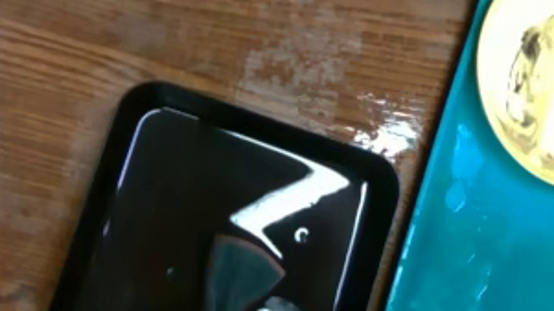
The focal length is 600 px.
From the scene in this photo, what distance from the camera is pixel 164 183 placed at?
40.9 cm

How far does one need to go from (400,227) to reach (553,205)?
5.11 inches

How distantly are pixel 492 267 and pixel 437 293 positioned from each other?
0.049 metres

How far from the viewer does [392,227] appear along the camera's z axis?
42.8 cm

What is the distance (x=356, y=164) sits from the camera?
42.7cm

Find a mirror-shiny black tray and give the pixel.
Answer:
[173, 223]

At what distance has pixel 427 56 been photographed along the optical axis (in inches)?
17.67

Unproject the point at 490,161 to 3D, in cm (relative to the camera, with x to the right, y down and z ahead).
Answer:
(16.5, 0.4, 44.5)

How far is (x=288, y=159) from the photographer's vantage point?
42.1 centimetres

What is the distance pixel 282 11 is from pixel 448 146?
0.513 feet

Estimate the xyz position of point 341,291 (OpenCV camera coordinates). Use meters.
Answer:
(0.046, 0.096, 0.416)

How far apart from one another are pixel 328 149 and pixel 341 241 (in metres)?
0.066

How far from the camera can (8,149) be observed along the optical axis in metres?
0.402

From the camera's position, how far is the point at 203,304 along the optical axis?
403 millimetres

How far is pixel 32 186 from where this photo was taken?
40.1 centimetres
